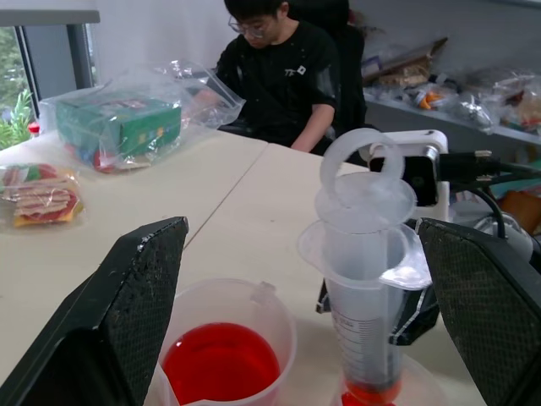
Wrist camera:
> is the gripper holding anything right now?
No, the jaws are open with nothing clamped between them.
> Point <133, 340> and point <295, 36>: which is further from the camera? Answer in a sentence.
Point <295, 36>, it's more distant.
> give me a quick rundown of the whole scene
Two black gripper jaws frame a clear cup of red liquid and an upright plastic syringe with a ring-shaped handle, its lower end in another clear container with some red in it. Further back on the table are a bagged green box and a bagged toy-like item that looks like a sandwich. A person in a black t-shirt and glasses sits on the far side, with shelves of bagged items to the right.
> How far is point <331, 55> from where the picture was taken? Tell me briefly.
45.3 inches or so.
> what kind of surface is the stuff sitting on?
A pale cream tabletop with a visible seam running across it, in an indoor room.
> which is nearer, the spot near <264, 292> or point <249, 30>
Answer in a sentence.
The spot near <264, 292> is nearer the lens.
